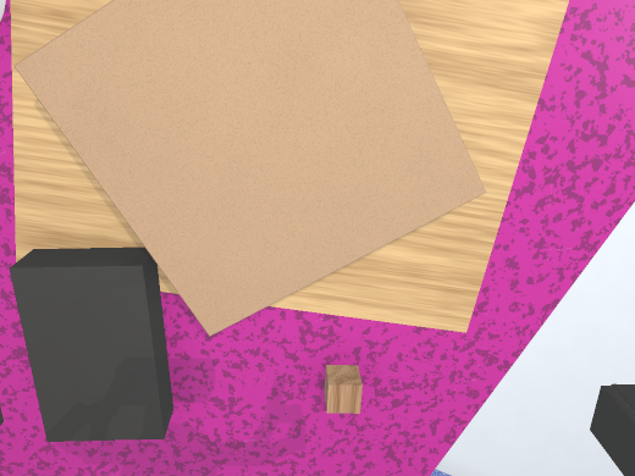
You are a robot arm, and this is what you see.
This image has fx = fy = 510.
> In the image from the wrist camera, what shift lines the gripper up on the box at 259,108?
I'd say 2.8 cm left and 1.9 cm up.
> I need to know whether the box at 95,342 is less than 60 cm from the hand's fingertips.
yes
> Do I correct left or right to get aligned with the cube at 343,389?
That's right.
> Compute the lateral displacement of the spot at 213,82 from the center of the fingertips.
Just about 5.9 cm left.
